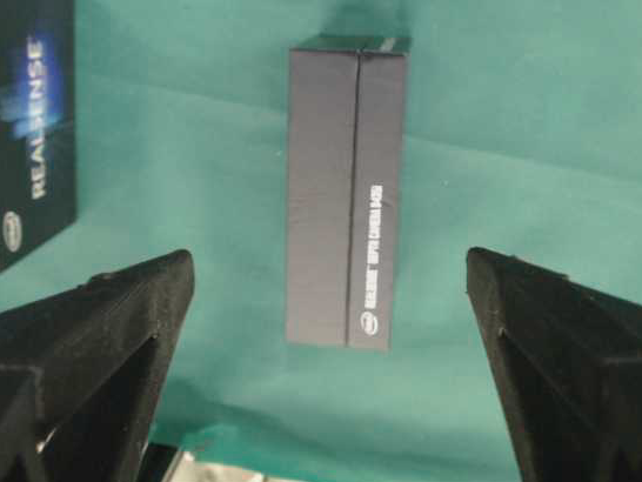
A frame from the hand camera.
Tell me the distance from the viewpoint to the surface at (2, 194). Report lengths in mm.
about 389 mm
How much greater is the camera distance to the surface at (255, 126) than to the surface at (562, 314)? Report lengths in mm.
about 322 mm
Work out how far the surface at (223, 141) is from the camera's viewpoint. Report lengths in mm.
about 438 mm
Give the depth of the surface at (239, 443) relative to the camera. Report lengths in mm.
about 516 mm
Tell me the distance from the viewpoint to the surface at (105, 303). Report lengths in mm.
about 119 mm
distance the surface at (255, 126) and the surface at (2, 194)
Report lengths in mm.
about 138 mm
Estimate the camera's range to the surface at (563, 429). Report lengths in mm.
about 121 mm
